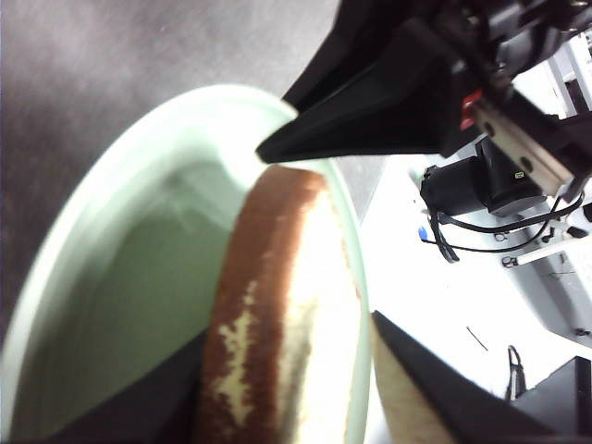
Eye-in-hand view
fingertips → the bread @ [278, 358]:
1.7 in
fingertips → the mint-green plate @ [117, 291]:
3.2 in
